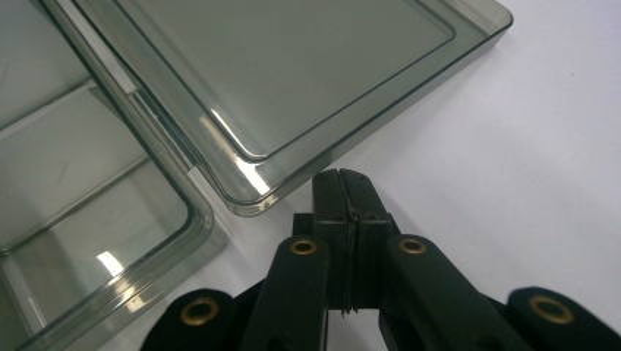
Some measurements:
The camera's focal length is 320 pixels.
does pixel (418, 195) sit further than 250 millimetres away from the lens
no
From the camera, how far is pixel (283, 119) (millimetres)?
120 millimetres
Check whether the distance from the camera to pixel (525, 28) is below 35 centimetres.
yes
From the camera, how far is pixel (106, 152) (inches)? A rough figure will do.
5 inches
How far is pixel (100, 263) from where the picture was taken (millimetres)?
108 millimetres
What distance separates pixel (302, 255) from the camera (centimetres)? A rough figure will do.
7 centimetres
